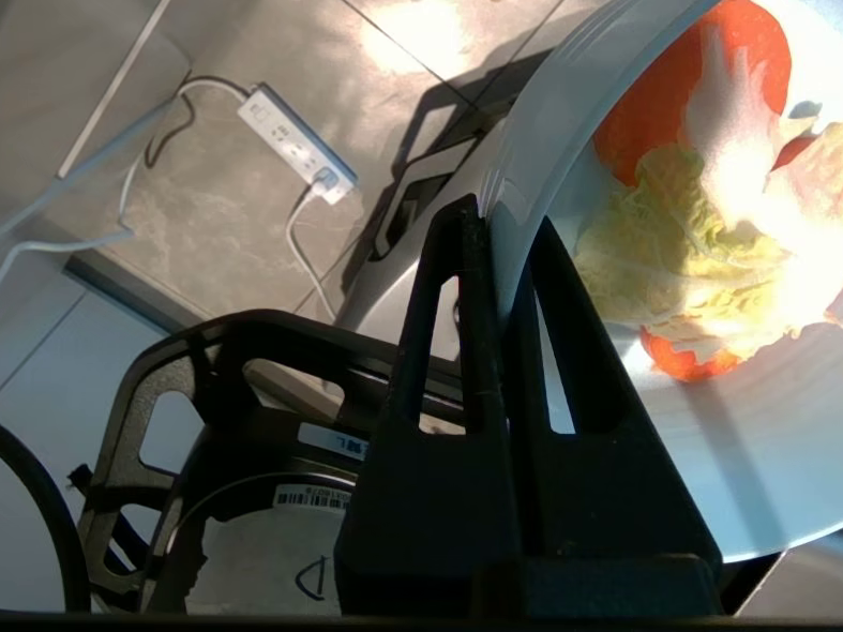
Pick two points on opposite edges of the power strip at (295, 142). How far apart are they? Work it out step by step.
Actual span ≈ 20.9 cm
Edge pixels: (249, 96), (346, 193)
Span in pixels = sqrt((346 - 249)^2 + (193 - 96)^2) = 137 px
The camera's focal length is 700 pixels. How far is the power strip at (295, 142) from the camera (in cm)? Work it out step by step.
Distance from the camera = focal length * actual span / span in pixels = 700 * 20.9 / 137 = 106.8 cm
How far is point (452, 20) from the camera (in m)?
1.005
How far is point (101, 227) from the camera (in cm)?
108.8
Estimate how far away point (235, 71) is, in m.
1.051
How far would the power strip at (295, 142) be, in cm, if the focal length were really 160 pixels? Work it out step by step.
Distance from the camera = focal length * actual span / span in pixels = 160 * 20.9 / 137 = 24.4 cm
